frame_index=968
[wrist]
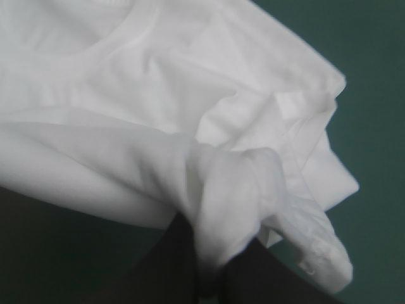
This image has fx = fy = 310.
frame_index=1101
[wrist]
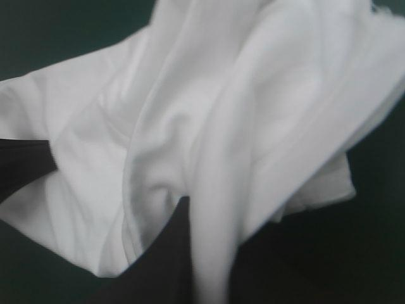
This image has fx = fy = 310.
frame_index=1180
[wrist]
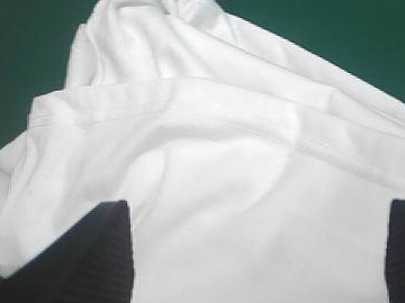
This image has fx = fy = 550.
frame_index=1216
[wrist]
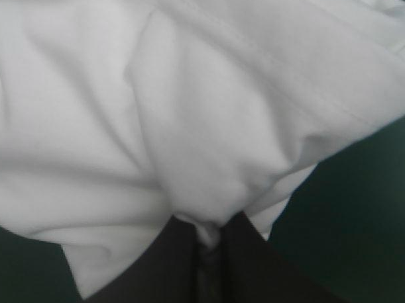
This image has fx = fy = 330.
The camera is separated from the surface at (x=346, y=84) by 0.112 meters.
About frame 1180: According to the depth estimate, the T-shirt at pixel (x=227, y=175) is 0.318 meters from the camera.
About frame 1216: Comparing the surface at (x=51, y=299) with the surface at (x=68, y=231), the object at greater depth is the surface at (x=51, y=299).
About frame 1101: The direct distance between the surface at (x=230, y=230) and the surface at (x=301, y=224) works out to 0.076 meters.
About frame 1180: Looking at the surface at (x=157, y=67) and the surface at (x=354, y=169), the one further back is the surface at (x=157, y=67).
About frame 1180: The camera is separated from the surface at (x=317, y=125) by 0.291 meters.
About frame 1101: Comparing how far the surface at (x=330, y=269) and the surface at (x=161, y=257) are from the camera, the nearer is the surface at (x=161, y=257).
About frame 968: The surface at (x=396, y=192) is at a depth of 0.240 meters.
